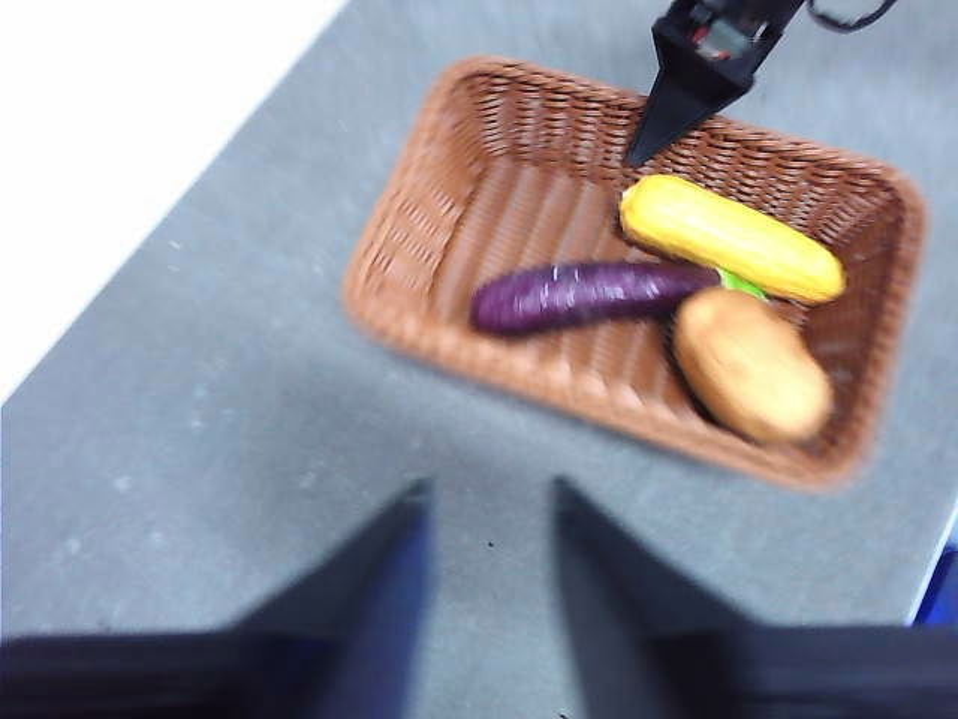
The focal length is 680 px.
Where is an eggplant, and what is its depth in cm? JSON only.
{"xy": [584, 295], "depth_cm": 43.6}
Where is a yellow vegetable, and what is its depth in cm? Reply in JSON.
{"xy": [731, 238], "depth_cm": 44.5}
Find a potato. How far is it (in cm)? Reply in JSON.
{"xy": [750, 364], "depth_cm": 39.9}
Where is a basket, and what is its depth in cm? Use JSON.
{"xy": [434, 238], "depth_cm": 49.6}
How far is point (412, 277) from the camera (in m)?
0.483
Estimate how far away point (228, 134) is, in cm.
78.7
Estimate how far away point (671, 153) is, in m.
0.460
